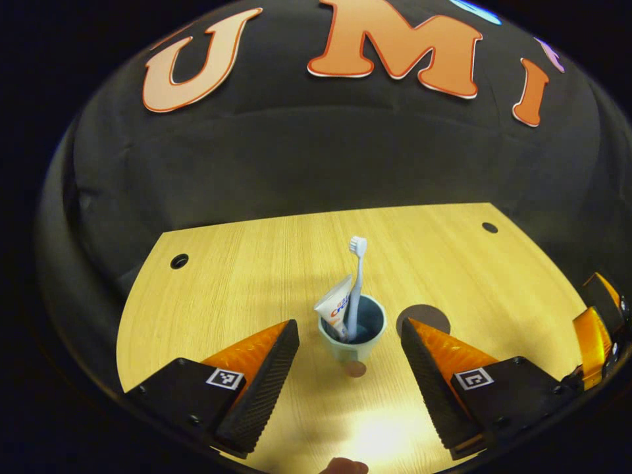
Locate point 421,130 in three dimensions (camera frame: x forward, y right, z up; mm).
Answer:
(399, 241, 296)

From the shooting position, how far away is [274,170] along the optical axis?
0.47 meters

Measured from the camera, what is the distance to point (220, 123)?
0.36 m

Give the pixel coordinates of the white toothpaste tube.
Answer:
[336, 305]

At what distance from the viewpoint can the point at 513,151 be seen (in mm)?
387

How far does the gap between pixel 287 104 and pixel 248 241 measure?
379 mm

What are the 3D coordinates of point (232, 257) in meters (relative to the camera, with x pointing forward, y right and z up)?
(0.486, -0.205, -0.054)

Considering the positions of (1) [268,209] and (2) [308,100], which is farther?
(1) [268,209]

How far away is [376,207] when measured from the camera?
579 mm

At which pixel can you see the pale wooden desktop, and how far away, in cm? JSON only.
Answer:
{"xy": [226, 276], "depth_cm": 43.9}

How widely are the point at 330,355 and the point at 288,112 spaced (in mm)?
511

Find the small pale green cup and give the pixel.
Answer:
[351, 332]

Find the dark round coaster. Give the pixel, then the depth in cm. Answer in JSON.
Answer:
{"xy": [424, 316], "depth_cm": 30.0}

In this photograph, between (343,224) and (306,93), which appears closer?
(306,93)

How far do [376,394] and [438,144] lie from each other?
603mm

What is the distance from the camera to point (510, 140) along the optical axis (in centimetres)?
35.8

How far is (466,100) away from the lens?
30.0 centimetres

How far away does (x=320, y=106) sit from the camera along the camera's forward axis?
1.172 feet

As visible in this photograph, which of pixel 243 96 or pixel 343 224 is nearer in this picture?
pixel 243 96

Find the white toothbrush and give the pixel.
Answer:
(357, 280)

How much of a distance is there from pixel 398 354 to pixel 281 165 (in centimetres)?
49.0

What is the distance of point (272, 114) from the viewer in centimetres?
36.6
